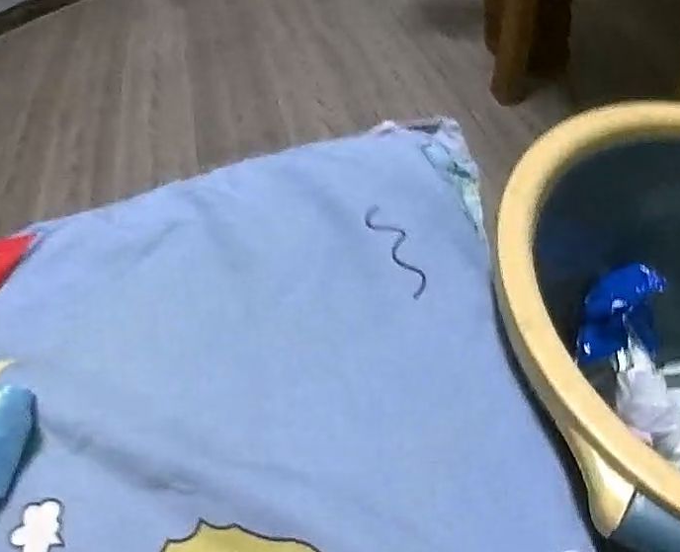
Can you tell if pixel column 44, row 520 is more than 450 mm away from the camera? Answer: No.
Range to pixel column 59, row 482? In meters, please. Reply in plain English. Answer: Pixel column 59, row 482 sits 0.238 m from the camera.
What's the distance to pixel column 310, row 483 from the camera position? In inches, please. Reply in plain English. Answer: The camera sees pixel column 310, row 483 at a depth of 8.7 in.
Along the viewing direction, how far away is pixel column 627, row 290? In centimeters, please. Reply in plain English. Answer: From the viewpoint of this photo, pixel column 627, row 290 is 35.7 cm away.
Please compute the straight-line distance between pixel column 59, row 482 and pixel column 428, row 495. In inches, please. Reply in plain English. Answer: The Euclidean distance from pixel column 59, row 482 to pixel column 428, row 495 measures 6.3 in.
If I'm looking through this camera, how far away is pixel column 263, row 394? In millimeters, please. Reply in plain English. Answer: Along the camera's viewing axis, pixel column 263, row 394 is 250 mm out.
